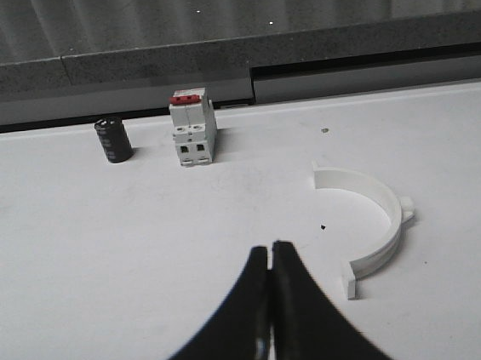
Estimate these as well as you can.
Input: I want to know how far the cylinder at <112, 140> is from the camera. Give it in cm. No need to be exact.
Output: Around 47 centimetres.
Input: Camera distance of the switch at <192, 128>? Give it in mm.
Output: Around 447 millimetres.
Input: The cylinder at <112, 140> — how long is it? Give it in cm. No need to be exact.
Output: Around 5 centimetres.
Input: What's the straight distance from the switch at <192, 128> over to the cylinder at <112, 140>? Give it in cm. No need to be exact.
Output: Around 10 centimetres.
